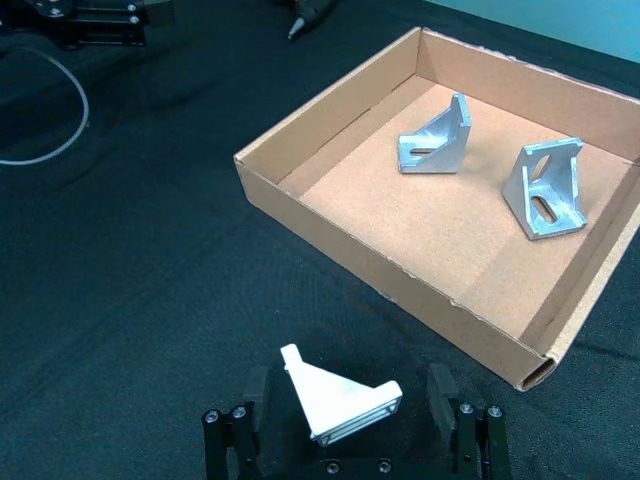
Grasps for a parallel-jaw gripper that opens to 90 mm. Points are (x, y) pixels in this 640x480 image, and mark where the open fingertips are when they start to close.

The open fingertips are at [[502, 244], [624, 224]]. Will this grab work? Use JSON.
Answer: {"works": false, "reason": "blocked"}

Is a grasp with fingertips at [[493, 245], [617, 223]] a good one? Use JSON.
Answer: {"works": false, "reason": "blocked"}

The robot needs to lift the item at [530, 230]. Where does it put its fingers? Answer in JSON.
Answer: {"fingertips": [[487, 198], [589, 178]]}

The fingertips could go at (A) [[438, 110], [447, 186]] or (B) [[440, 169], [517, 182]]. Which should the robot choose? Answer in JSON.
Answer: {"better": "A", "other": "slips"}

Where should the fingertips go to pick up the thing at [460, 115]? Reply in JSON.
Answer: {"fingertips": [[434, 112], [449, 183]]}

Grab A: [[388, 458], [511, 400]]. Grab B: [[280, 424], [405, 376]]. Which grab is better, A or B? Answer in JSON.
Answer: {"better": "B", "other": "slips"}

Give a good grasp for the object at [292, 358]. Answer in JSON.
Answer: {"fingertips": [[266, 392], [414, 386]]}

